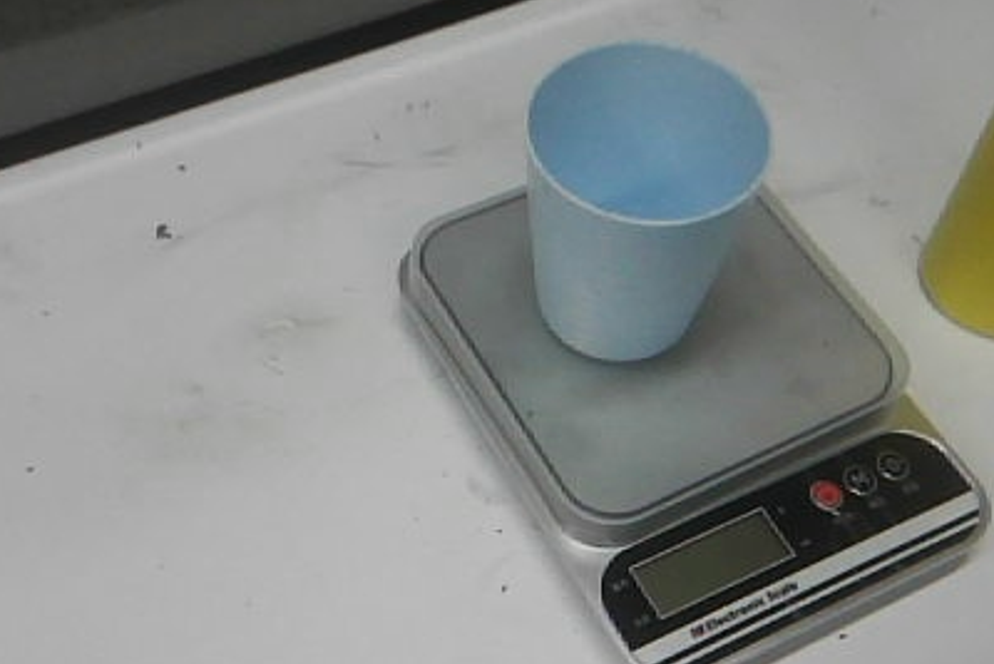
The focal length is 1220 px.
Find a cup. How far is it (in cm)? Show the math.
Location: (647, 135)
Edge pixels: (648, 43), (648, 356)
Size in pixels = 356 - 43 = 313 px
Real size ≈ 10.0 cm
Distance = focal length × real size / size in pixels = 1220 × 10.0 / 313 = 39.0 cm
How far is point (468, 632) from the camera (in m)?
0.410
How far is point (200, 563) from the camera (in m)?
0.418
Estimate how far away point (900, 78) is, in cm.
57.0
